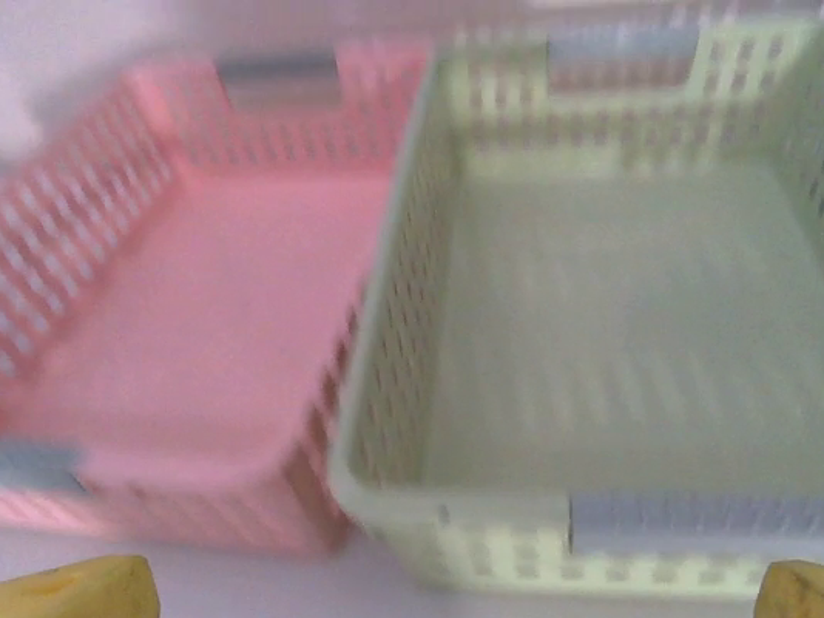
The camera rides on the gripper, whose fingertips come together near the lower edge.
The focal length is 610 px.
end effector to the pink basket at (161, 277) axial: 11.1 inches.
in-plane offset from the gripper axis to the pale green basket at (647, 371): 3.5 inches to the right; 2.1 inches down.
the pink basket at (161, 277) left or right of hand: Left.
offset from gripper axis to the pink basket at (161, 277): 7.0 inches to the left; 1.7 inches down.
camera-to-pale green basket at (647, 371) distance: 10.9 inches.
